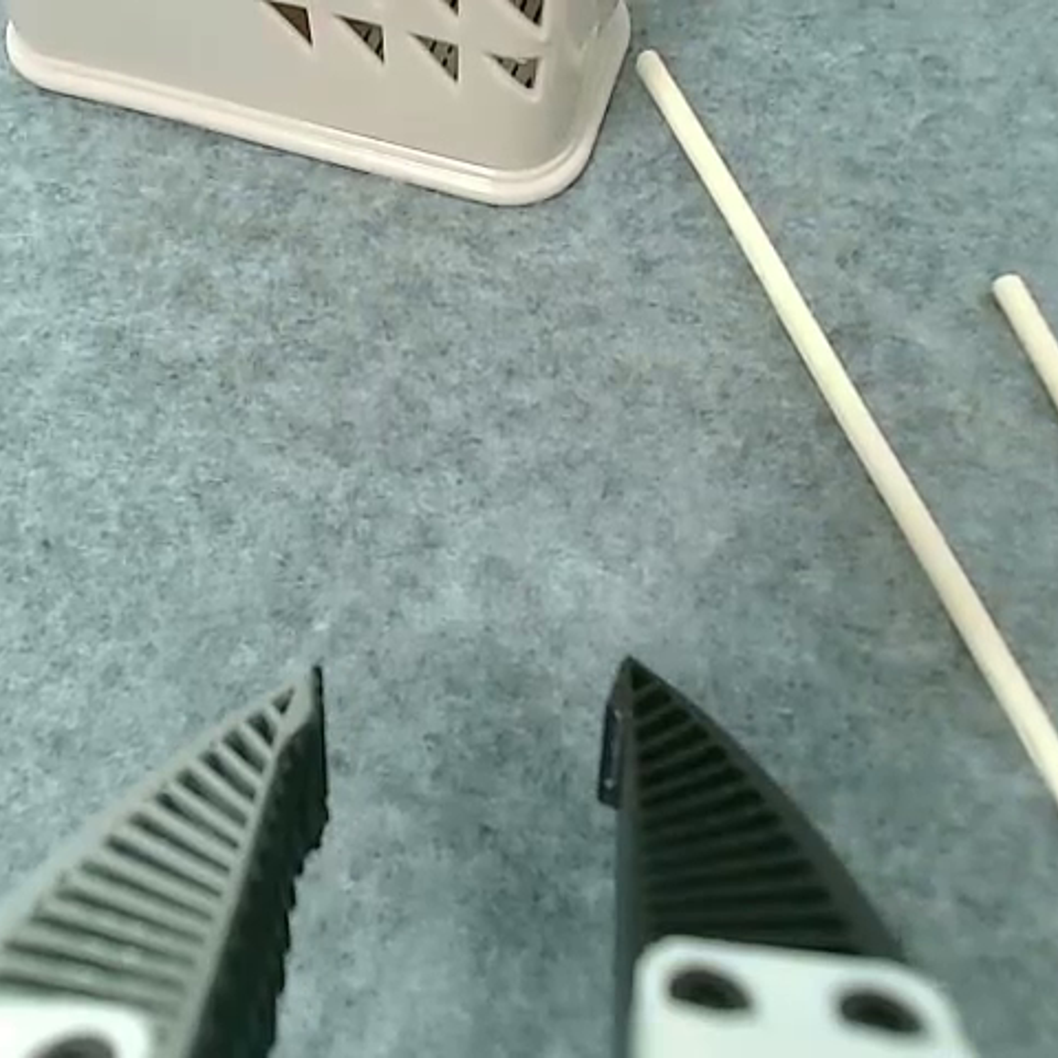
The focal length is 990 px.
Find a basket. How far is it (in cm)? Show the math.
Location: (397, 122)
Edge pixels: (100, 102), (607, 102)
Apparent span = 607 - 100 = 507 px
Physical span ≈ 12.1 cm
Depth = focal length · physical span / apparent span = 990 · 12.1 / 507 = 23.6 cm
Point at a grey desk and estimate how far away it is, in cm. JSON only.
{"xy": [67, 441], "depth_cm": 20.9}
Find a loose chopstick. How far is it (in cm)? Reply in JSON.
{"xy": [878, 463], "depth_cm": 20.0}
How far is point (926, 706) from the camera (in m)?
0.183
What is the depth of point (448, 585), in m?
0.195
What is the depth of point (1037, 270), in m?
0.219
